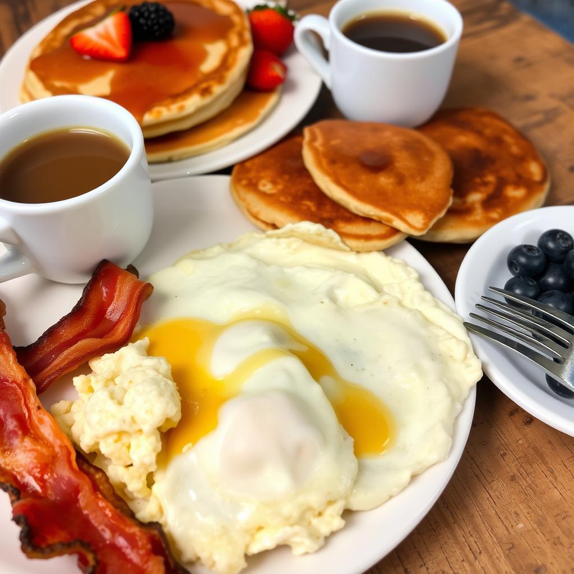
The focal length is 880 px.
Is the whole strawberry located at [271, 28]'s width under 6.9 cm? yes
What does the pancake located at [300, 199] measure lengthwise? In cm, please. ~9.4 cm
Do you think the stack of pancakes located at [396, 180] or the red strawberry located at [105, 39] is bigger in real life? the stack of pancakes
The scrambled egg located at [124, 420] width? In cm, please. ~5.1 cm
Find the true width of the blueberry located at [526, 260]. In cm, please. ~2.0 cm
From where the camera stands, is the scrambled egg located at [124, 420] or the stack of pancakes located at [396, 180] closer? the scrambled egg
